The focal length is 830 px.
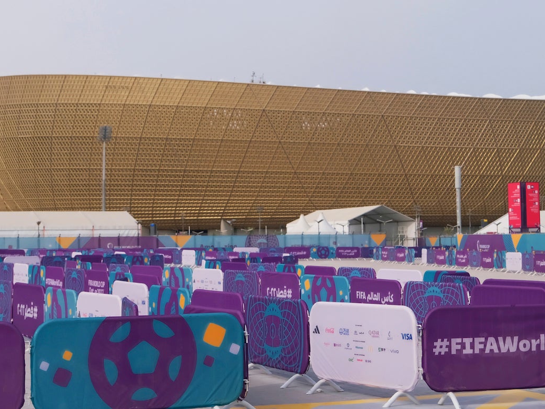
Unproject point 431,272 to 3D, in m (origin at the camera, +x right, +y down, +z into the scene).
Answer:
(3.18, 1.35, 16.45)

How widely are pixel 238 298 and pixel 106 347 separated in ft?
10.2

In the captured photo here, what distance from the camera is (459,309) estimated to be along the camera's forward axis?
27.6ft

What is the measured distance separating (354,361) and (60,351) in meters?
3.18

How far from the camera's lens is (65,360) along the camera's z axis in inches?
299

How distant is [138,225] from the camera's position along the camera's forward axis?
7726cm

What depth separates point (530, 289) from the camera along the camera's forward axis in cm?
1103

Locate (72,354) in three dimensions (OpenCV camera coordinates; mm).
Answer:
(-1841, 1384, 7626)

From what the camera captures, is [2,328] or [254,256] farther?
[254,256]

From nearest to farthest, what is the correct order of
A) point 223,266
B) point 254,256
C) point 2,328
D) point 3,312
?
point 2,328, point 3,312, point 223,266, point 254,256

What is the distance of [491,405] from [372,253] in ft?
165

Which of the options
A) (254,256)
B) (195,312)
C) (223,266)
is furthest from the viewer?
(254,256)

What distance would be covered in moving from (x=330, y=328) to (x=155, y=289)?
4.12 m

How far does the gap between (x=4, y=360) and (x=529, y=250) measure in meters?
41.7

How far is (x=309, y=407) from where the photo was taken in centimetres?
838

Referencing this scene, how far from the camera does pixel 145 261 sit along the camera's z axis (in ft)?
116

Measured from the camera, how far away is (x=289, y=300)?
9764 mm

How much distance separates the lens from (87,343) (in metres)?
7.69

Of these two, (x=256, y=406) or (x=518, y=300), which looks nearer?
(x=256, y=406)

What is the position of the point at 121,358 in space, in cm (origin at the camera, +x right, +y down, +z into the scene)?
(-143, 145, 782)

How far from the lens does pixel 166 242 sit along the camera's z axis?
215ft

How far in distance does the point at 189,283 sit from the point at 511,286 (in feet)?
38.5
